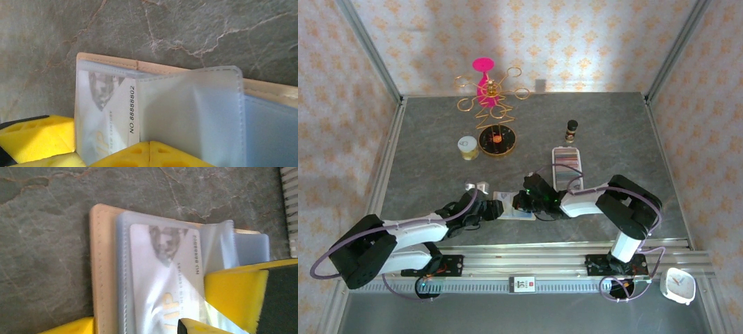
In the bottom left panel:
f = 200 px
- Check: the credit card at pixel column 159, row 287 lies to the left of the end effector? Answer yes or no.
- no
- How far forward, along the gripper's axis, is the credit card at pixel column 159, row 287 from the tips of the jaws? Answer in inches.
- 0.7 inches
